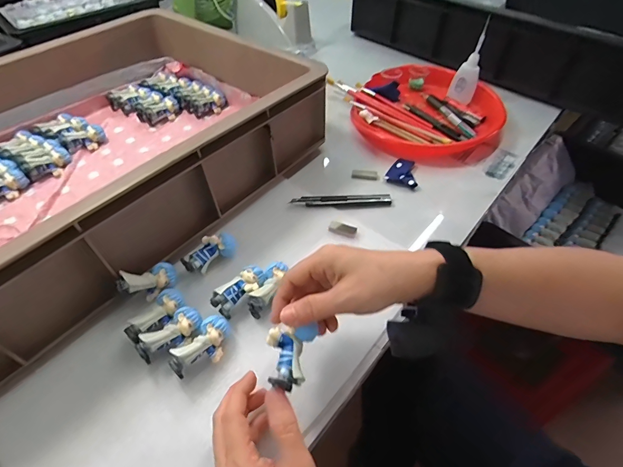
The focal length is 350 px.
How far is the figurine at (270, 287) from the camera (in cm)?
37.9
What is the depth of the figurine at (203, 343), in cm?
33.7
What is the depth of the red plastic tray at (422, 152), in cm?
59.8
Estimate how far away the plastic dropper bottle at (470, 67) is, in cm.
60.4
